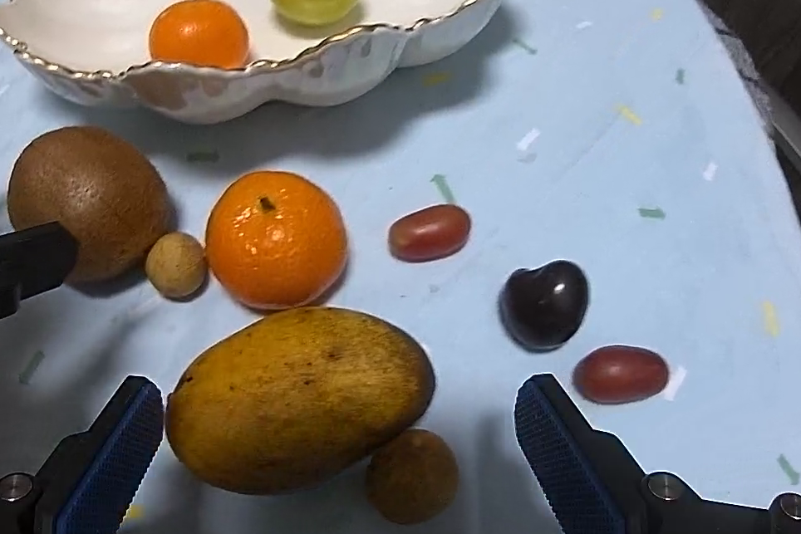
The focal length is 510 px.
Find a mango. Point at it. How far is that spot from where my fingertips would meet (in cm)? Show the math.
Where the fingertips would meet: at (340, 381), depth: about 12.9 cm
Mango: at (300, 393), depth: about 12.6 cm
Ahead = object depth - fingertip depth = 12.6 - 12.9 = -0.3 cm
Right of the fingertips: about -1.0 cm
Down from the fingertips: about 0.2 cm
Total distance = sqrt(ahead^2 + right^2 + down^2) = sqrt((-0.3)^2 + (-1.0)^2 + 0.2^2) = 1.1 cm
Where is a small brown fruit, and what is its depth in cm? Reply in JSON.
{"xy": [411, 475], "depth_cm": 12.3}
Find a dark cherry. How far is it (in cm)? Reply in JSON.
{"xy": [545, 303], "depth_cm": 14.7}
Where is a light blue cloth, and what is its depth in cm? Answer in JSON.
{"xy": [596, 130], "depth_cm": 21.0}
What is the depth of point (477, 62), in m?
0.238
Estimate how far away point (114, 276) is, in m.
0.170
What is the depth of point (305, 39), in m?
0.243
